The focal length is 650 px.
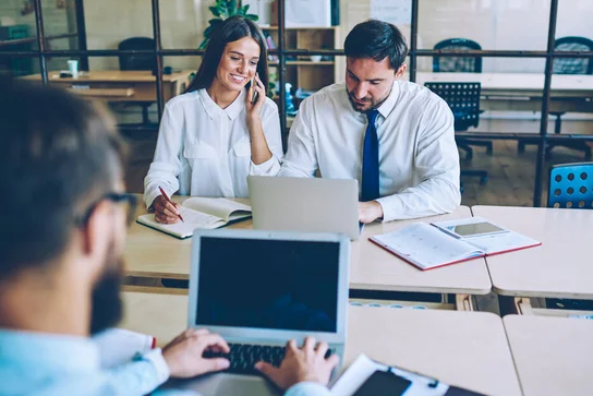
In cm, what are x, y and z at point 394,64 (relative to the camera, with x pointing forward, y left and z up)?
(237, -36, 49)

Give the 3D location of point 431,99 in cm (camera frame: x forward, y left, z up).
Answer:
(246, -51, 37)

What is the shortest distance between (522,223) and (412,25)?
0.99 meters

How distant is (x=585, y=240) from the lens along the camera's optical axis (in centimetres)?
200

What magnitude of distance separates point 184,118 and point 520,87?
3.82m

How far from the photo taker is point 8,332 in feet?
2.27

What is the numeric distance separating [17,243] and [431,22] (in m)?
6.99

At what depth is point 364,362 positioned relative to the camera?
131 centimetres

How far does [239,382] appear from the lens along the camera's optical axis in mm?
1251

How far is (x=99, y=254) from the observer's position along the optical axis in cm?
76

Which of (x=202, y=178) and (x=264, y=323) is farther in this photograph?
(x=202, y=178)

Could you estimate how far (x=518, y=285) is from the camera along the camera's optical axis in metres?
1.67

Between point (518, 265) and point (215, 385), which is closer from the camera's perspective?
point (215, 385)

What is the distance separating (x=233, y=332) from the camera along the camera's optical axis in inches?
52.0

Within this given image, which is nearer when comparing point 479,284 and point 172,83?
point 479,284

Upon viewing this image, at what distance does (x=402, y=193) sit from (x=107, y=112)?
1504mm

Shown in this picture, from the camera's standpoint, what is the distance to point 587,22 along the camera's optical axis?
6.93m

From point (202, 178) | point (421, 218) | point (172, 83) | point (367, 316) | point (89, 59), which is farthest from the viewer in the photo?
point (89, 59)

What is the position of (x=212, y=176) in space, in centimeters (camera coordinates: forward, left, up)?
(262, 34, 9)

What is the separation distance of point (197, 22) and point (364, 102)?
543 cm

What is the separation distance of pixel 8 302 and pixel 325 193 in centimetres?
115

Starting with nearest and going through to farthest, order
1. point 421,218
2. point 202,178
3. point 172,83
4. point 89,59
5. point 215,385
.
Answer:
point 215,385
point 421,218
point 202,178
point 172,83
point 89,59

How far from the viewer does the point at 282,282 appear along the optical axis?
4.30ft
